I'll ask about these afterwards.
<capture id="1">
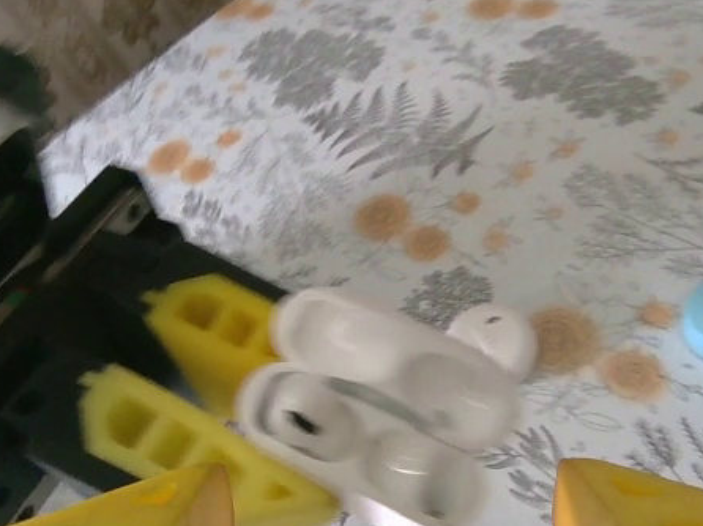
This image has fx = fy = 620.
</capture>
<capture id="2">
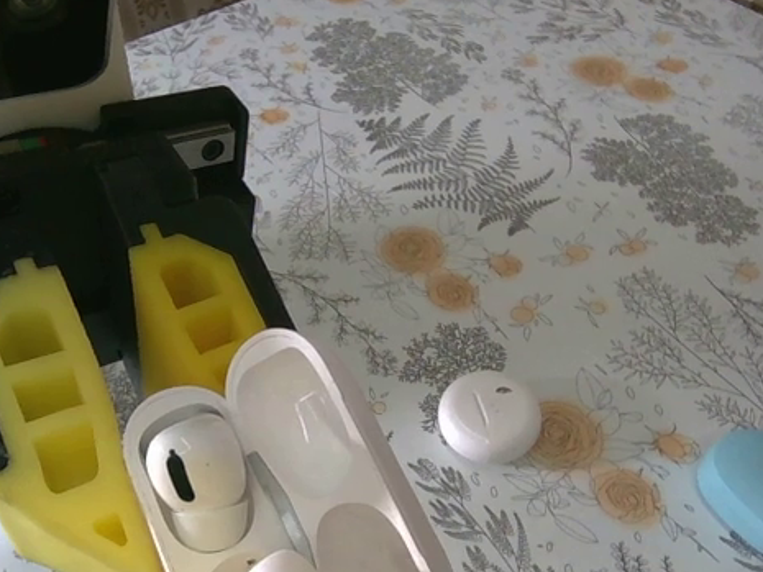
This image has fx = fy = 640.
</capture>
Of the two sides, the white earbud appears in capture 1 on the right.
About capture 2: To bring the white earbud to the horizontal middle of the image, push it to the right.
